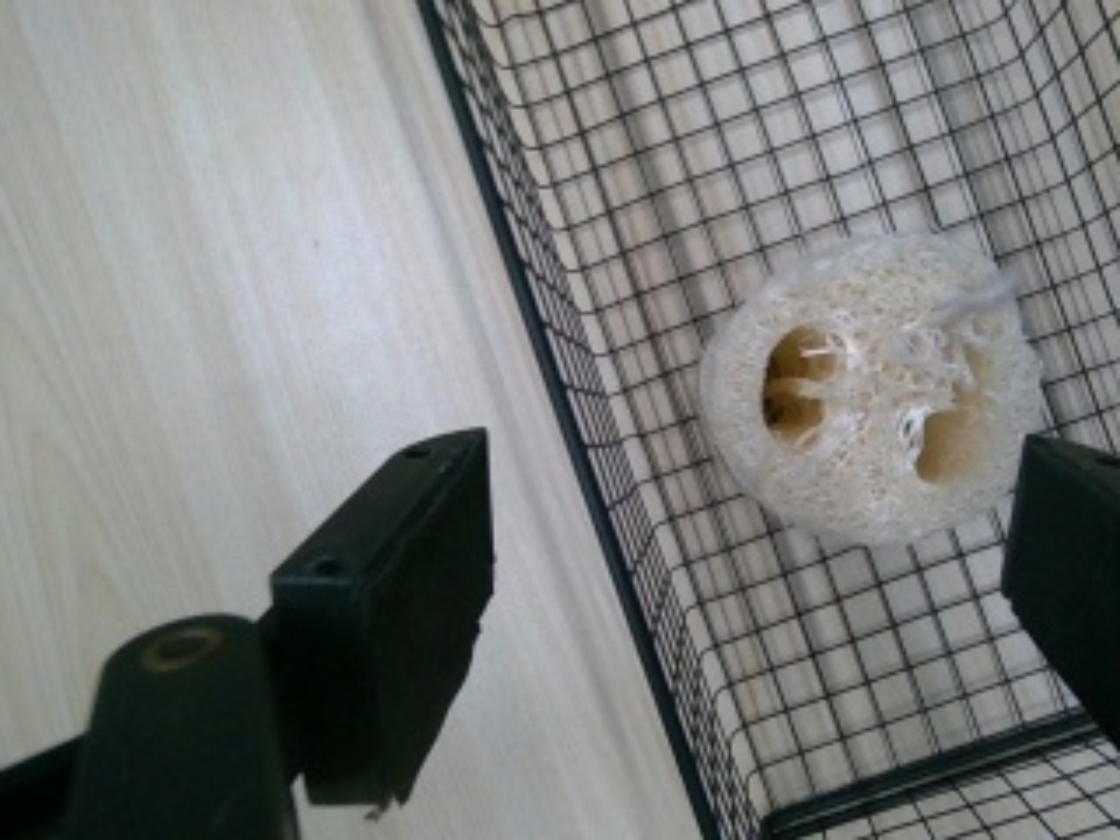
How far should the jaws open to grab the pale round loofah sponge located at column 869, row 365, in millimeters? It's about 59 mm across.
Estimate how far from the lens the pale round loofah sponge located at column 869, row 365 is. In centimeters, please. It's 14.3 cm away.
